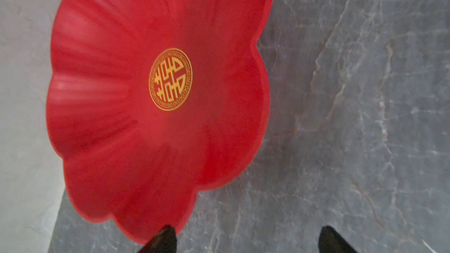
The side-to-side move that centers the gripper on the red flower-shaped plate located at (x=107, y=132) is 152 millimetres to the left.
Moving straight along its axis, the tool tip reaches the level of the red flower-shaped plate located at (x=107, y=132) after 122 millimetres.
